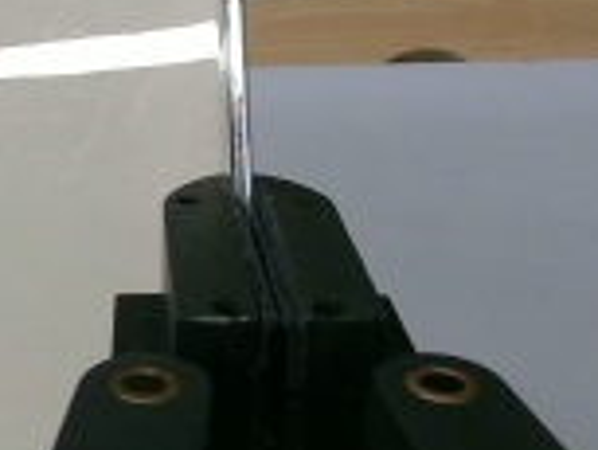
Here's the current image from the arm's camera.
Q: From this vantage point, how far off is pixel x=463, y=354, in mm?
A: around 298 millimetres
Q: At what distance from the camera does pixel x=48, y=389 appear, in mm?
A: around 159 millimetres
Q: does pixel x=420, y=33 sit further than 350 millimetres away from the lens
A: yes
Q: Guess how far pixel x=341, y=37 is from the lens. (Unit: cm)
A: around 46.4 centimetres
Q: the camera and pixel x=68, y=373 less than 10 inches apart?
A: yes
